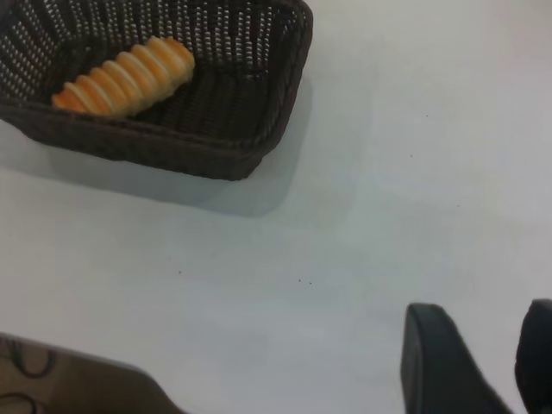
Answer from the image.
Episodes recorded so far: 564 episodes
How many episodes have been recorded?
564 episodes
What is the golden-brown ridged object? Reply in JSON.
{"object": "bread roll"}
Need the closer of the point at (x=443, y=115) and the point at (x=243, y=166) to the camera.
the point at (x=243, y=166)
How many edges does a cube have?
A cube has 12 edges.
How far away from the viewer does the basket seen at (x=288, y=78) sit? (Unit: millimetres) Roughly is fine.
~459 mm
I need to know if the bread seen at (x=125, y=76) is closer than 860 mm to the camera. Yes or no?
yes
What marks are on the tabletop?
Small dark specks
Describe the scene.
A dark, woven-looking basket sits on a pale, speckled tabletop and holds a golden-brown, ridged item that looks like bread. The dark fingers of a gripper show at the lower right. Beyond the table's edge at the lower left, there is a brown area with a dark looped shape.
